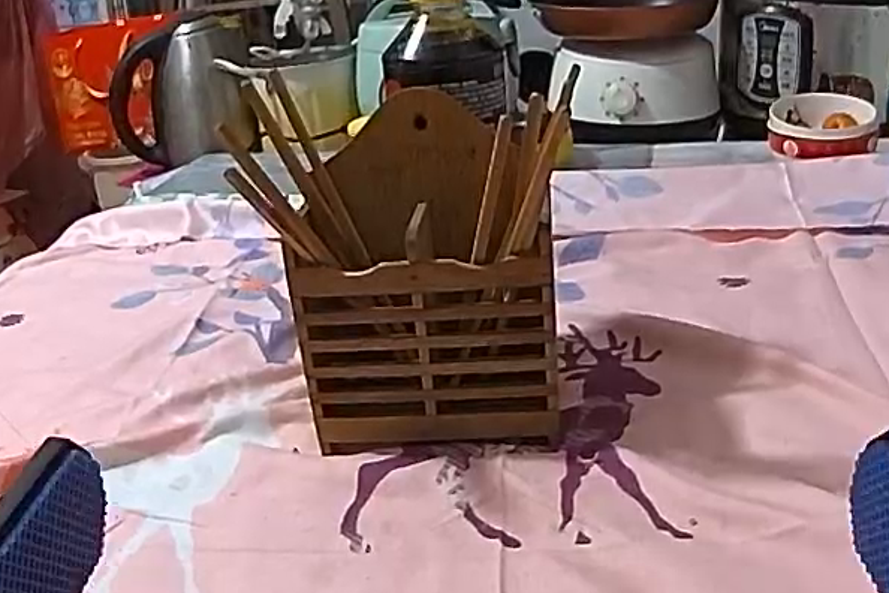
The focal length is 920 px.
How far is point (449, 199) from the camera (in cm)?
53.8
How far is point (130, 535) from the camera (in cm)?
44.9
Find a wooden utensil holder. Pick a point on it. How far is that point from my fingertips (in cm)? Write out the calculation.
Where the fingertips would meet: at (487, 435), depth ~ 12.9 cm
Wooden utensil holder: at (440, 349), depth ~ 51.0 cm
Ahead = object depth - fingertip depth = 51.0 - 12.9 = 38.1 cm
Right of the fingertips ~ -2.3 cm
Down from the fingertips ~ 5.7 cm
Total distance = sqrt(ahead**2 + right**2 + down**2) = sqrt(38.1**2 + (-2.3)**2 + 5.7**2) = 38.6 cm
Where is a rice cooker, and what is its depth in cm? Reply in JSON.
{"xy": [805, 18], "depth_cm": 108.1}
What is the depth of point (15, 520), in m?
0.081
